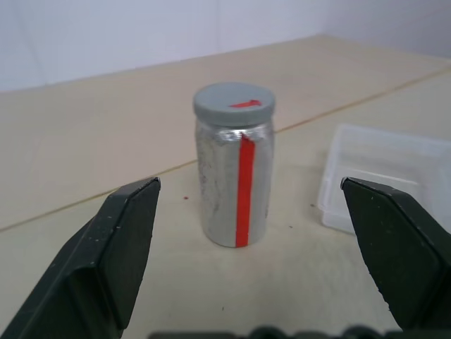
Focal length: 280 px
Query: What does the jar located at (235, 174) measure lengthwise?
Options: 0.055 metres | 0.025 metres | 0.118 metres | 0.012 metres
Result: 0.118 metres
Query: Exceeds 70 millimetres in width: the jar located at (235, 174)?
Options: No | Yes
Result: No
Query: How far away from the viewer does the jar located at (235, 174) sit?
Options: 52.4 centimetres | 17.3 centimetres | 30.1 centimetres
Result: 17.3 centimetres
